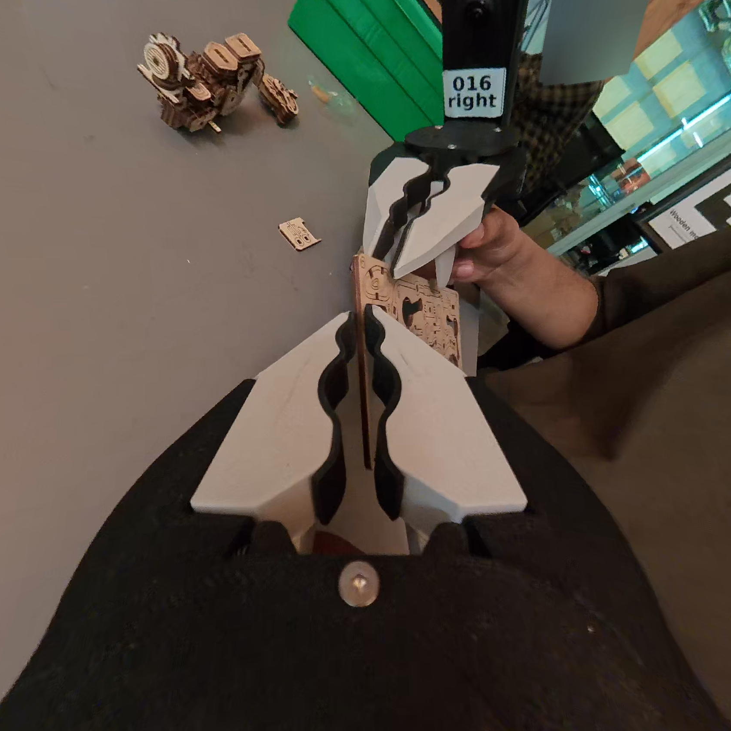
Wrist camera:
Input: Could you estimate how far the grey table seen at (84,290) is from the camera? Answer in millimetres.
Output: Estimated at 140 mm.
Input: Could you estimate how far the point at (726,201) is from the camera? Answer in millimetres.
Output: Estimated at 645 mm.
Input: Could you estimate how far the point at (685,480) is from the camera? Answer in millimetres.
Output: Estimated at 221 mm.
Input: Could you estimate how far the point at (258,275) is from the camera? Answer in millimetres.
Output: Estimated at 204 mm.
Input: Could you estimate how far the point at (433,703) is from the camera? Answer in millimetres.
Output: Estimated at 42 mm.
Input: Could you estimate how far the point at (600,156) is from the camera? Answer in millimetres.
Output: Estimated at 1940 mm.
